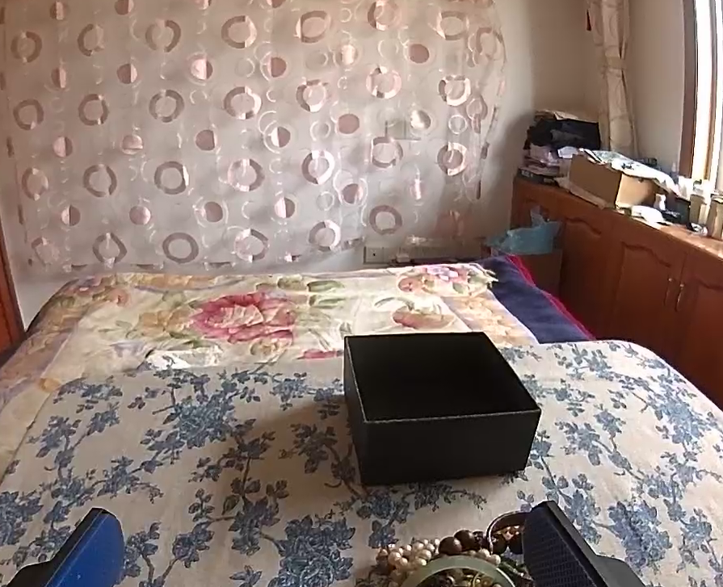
How far off is pixel (441, 127) from whoever took this picture?
a: 7 feet
b: 13 feet
c: 4 feet
d: 25 feet
a
Where along the depth axis is pixel (168, 280), counting from the camera? Answer in feet. No need to be exact.
5 feet
Q: distance between pixel (441, 127) and pixel (350, 286)?
a: 4 feet
b: 2 feet
c: 7 feet
d: 12 feet
a
Could you check which is nearer to the camera, pixel (390, 299) or pixel (132, 82)?
a: pixel (390, 299)
b: pixel (132, 82)
a
